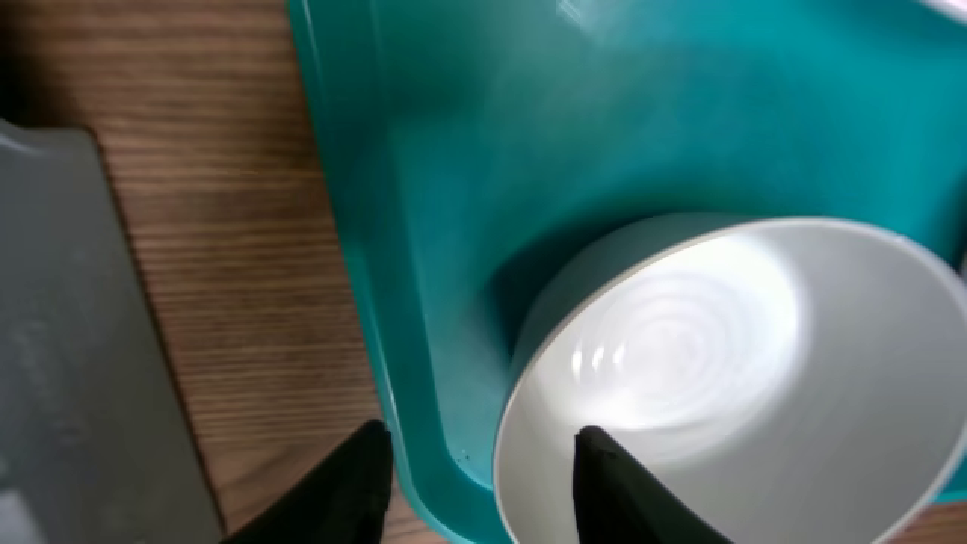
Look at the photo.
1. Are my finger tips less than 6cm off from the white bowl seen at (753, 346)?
No
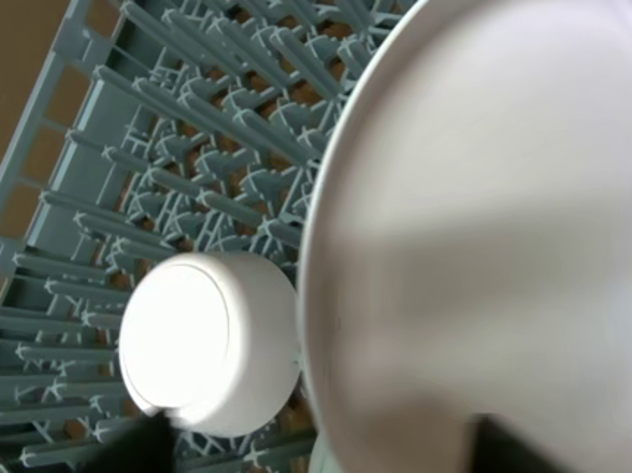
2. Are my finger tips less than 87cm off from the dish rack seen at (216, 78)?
Yes
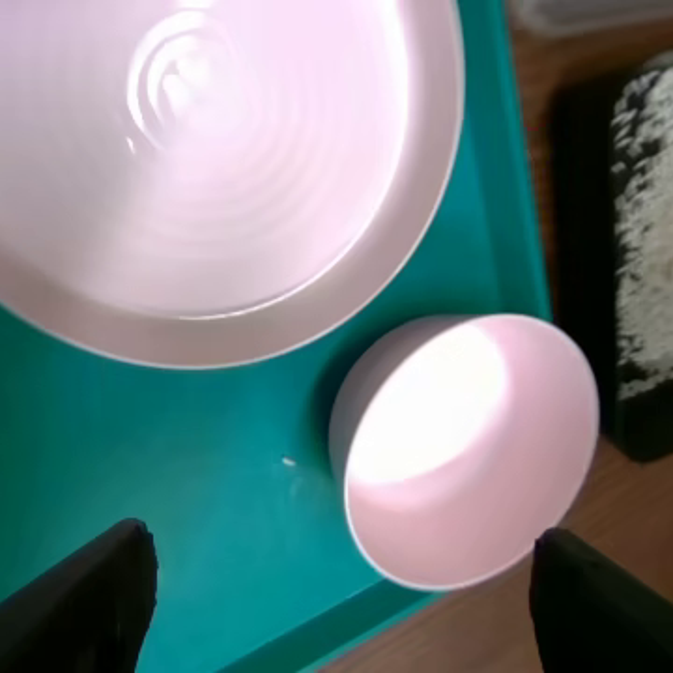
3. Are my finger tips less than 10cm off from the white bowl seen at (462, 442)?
No
